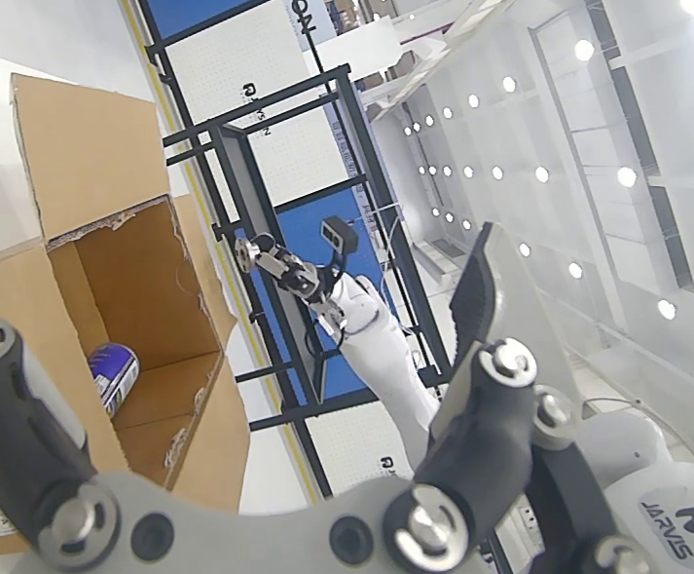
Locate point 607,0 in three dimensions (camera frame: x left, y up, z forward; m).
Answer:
(-2.530, 2.722, 4.488)

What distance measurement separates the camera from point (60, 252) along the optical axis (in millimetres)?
554

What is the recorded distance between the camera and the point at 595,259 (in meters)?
5.863

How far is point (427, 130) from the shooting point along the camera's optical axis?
638.0 cm

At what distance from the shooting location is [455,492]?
0.073 m

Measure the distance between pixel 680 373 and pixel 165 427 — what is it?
617.9cm

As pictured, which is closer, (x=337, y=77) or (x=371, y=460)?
(x=337, y=77)

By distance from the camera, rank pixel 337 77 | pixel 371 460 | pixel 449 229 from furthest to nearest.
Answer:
pixel 449 229
pixel 371 460
pixel 337 77

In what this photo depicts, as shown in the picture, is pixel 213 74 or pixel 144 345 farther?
pixel 213 74

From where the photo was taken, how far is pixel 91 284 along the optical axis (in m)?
0.604

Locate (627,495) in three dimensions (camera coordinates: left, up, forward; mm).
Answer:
(-274, -203, 537)

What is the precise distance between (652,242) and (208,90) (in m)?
4.685

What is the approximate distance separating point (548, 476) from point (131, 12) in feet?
11.867

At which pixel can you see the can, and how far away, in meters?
[113,372], 0.512 meters

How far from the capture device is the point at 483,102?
6087 mm

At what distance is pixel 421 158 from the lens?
6453mm

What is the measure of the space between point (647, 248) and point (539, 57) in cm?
228.2

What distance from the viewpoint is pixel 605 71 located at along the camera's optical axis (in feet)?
15.650
